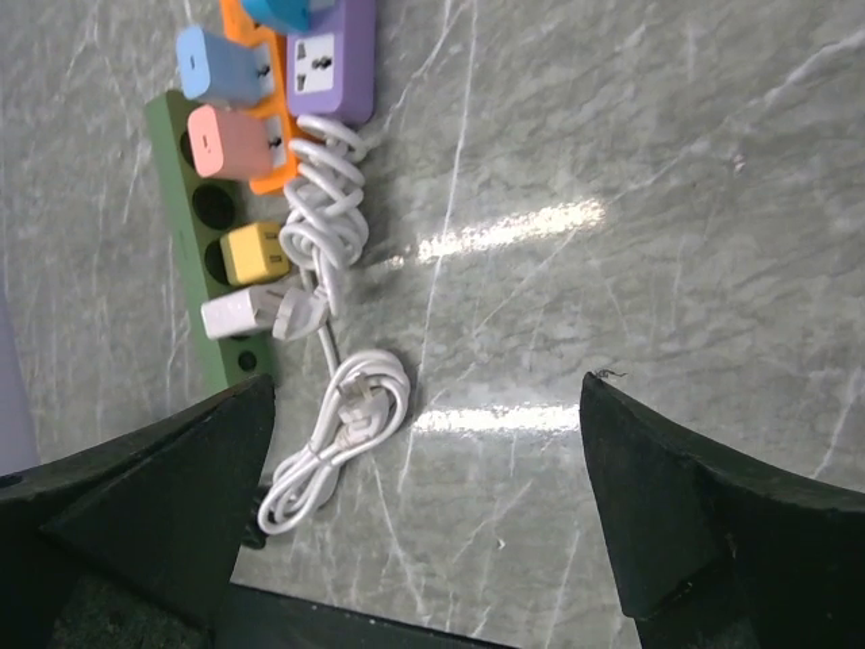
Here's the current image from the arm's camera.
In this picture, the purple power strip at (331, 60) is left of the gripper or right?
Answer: I'd say left.
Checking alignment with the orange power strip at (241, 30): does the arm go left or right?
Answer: My answer: left.
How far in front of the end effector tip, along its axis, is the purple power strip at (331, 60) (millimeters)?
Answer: Around 259 mm to go.
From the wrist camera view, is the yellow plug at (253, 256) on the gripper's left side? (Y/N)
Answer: Y
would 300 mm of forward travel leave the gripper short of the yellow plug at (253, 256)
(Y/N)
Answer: N
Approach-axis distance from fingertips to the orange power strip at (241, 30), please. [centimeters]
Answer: Close to 31.1 cm.
